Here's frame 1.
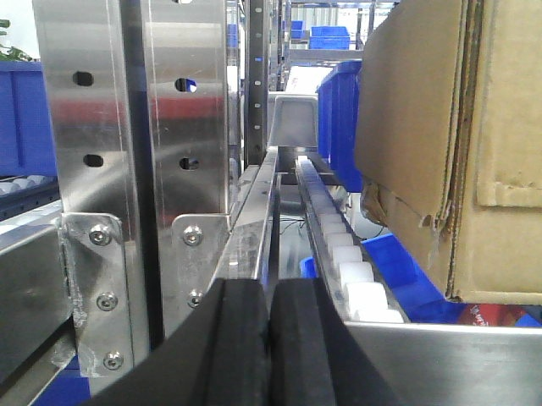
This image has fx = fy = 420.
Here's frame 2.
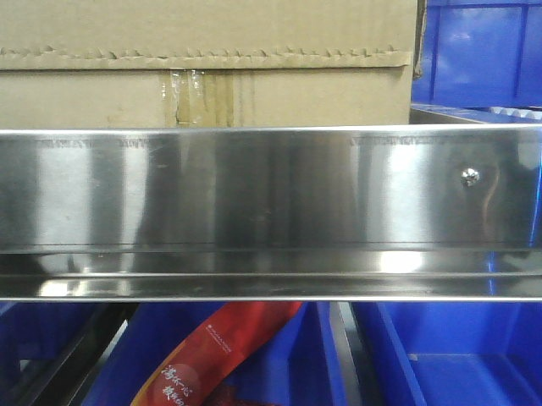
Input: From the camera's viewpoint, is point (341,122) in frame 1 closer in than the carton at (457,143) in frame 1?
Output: no
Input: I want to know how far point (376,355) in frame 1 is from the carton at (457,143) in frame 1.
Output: around 126 millimeters
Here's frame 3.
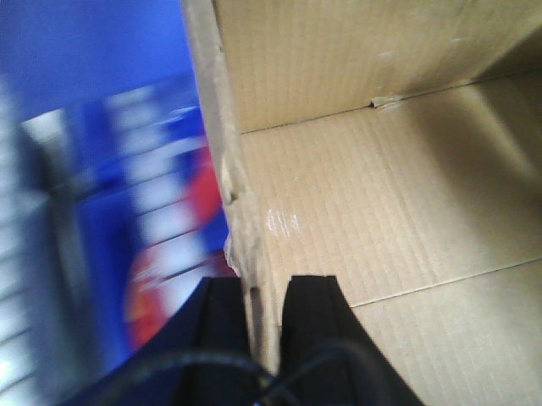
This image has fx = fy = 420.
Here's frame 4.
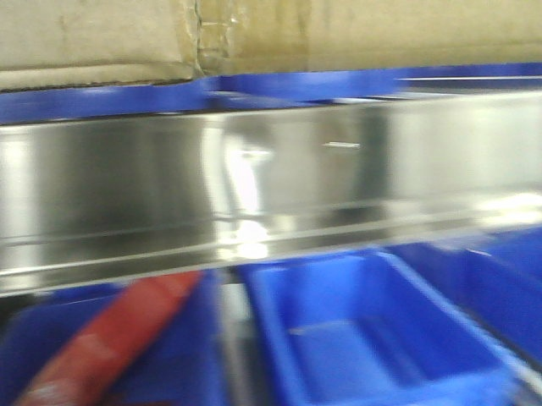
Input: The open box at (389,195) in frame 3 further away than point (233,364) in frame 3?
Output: yes
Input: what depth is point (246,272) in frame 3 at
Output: around 99 millimeters
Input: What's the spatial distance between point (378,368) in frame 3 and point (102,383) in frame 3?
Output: around 46 millimeters
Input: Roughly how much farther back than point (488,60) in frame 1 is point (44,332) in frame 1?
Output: around 57 millimeters
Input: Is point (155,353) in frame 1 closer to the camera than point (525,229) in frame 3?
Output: yes
